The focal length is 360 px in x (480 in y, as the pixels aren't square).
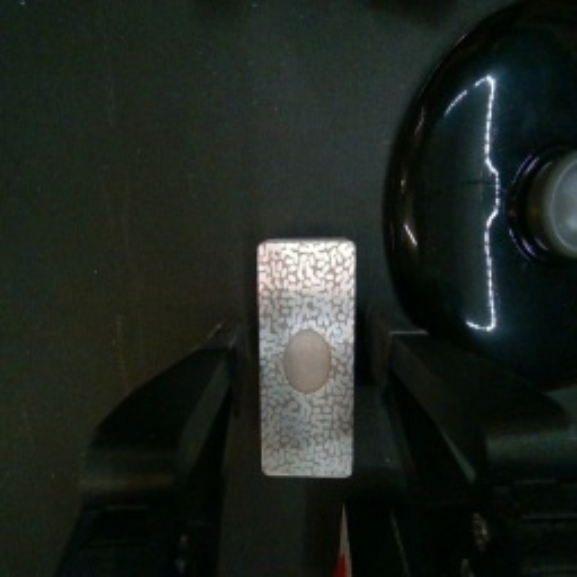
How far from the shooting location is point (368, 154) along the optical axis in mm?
145

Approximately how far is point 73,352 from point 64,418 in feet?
0.08

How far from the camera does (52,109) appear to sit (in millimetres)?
149

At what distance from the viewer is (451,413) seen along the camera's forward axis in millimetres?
84

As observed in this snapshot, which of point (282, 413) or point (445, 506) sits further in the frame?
point (282, 413)

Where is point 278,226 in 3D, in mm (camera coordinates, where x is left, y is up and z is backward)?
(5, 19, -149)

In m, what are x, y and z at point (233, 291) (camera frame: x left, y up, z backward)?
(0.024, -0.002, -0.152)

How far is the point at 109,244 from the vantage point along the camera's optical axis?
0.15 metres

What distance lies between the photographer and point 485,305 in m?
0.14

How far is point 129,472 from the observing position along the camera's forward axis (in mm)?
71

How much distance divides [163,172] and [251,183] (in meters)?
0.04

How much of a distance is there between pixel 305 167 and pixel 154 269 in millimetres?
72

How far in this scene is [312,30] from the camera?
0.14 metres

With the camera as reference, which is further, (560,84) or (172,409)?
(560,84)

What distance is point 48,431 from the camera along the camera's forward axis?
0.16 m

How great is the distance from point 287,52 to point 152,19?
57 millimetres

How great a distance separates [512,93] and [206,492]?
14.7 centimetres

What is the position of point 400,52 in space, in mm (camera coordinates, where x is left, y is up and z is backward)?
(-44, 71, -142)

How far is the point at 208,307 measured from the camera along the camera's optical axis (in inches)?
6.02

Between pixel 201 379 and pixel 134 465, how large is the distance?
0.090ft
